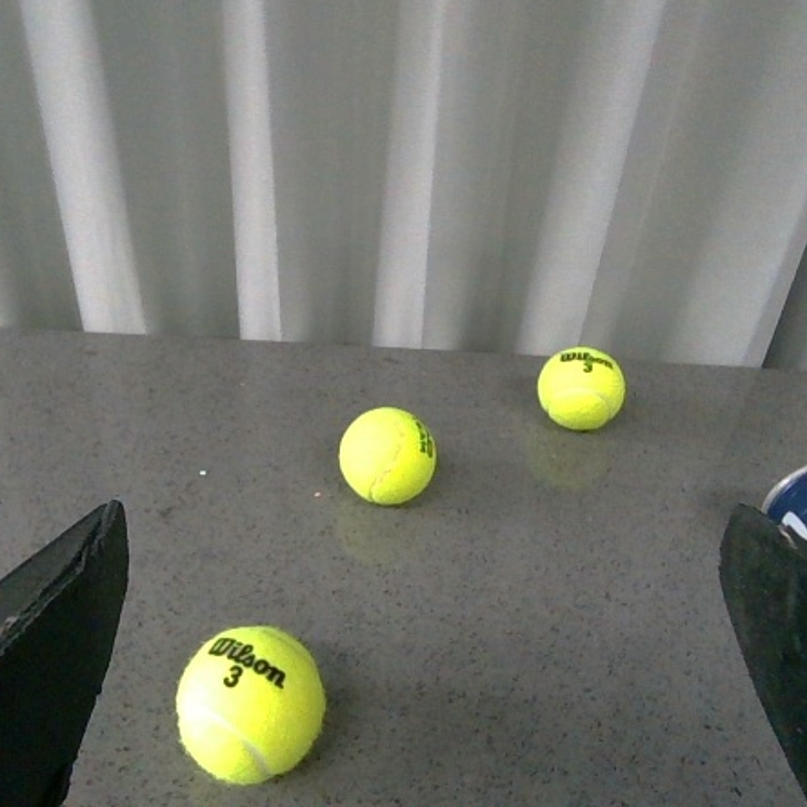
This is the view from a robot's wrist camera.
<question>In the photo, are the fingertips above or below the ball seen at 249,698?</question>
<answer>Above.</answer>
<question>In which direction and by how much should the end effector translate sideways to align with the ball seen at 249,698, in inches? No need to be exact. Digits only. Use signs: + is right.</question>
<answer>-2</answer>
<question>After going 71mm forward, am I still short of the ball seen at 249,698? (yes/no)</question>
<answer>Yes.</answer>
